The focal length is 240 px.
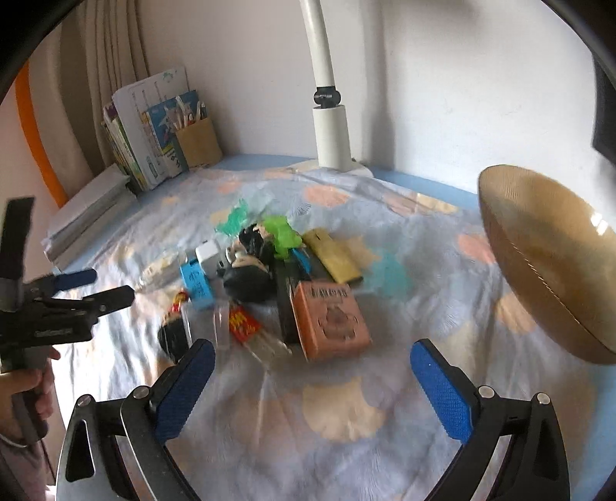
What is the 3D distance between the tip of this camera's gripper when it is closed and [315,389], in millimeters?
50

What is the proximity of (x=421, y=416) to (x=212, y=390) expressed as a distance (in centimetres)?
15.0

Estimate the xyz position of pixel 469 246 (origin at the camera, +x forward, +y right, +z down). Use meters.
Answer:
(0.217, 0.173, -0.024)

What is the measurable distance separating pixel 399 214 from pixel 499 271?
0.13 metres

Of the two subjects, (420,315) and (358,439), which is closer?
(358,439)

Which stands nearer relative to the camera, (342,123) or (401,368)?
(401,368)

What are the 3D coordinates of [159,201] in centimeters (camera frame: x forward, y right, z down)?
(42.0, -32.6, -14.3)

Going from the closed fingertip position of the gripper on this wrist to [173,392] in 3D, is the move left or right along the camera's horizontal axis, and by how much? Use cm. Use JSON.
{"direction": "left", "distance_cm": 5.1}

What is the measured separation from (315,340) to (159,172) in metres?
0.62

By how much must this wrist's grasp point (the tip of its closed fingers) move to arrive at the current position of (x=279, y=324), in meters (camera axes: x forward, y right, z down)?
(0.057, -0.027, 0.009)

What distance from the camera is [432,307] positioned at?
178 millimetres

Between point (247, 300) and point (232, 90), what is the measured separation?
508 millimetres

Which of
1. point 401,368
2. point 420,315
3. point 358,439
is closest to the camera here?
point 358,439

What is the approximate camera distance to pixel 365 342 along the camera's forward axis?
0.497ft

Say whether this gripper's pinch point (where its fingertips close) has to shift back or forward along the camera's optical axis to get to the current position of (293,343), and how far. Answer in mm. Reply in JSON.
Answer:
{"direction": "forward", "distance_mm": 39}

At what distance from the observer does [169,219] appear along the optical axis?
0.35 meters

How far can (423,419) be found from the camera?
11.9cm

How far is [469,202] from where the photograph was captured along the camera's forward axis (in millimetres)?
287

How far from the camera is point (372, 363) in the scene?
0.16 m

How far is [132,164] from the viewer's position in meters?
0.44

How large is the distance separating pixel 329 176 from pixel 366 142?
127 mm

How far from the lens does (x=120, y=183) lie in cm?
43.2

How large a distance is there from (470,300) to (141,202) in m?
0.65

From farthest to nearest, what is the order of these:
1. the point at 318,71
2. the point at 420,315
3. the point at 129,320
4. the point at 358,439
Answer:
1. the point at 318,71
2. the point at 129,320
3. the point at 420,315
4. the point at 358,439

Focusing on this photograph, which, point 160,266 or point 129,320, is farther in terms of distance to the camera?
point 160,266

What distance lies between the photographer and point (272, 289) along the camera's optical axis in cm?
20.2

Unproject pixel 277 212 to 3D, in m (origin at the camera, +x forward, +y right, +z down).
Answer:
(0.285, -0.041, -0.069)
